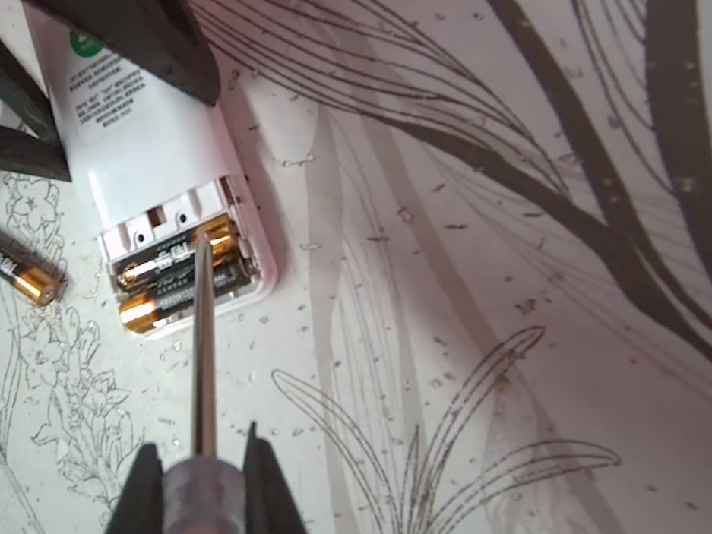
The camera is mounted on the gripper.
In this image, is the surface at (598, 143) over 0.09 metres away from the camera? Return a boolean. true
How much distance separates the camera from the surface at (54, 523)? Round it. 0.18 metres
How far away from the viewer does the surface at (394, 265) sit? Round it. 0.16 metres
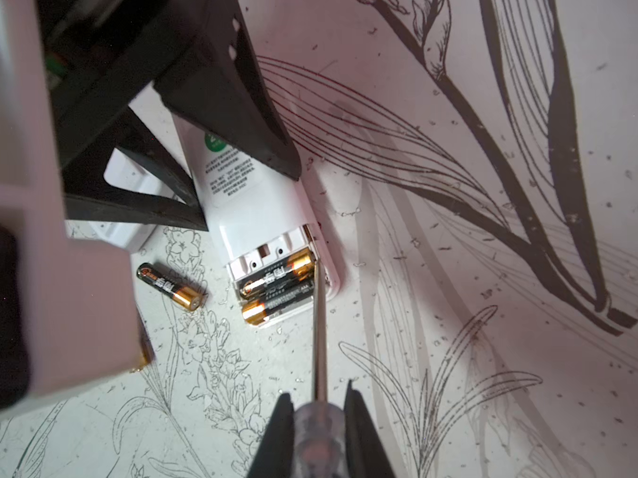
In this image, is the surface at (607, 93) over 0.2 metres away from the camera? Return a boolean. false
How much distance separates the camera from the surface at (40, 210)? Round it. 0.06 metres
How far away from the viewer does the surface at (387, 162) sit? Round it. 0.15 metres
